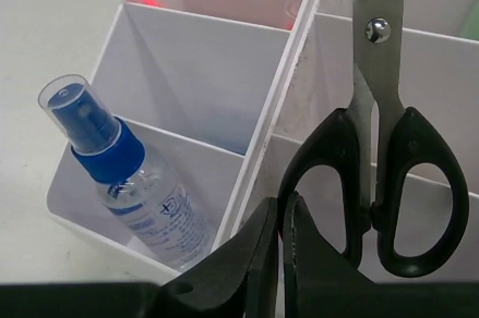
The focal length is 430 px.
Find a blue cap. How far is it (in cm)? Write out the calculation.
Location: (107, 147)
Endpoints: (51, 81), (130, 176)
Size in pixels = sqrt((130 - 51)**2 + (176 - 81)**2) = 124 px
Real size ~ 4.3 cm
Distance from the camera = focal length * real size / size in pixels = 430 * 4.3 / 124 = 14.9 cm
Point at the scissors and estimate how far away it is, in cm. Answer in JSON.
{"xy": [410, 142], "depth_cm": 13.0}
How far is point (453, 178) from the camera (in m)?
0.133
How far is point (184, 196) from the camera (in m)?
0.201
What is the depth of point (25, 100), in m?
0.352
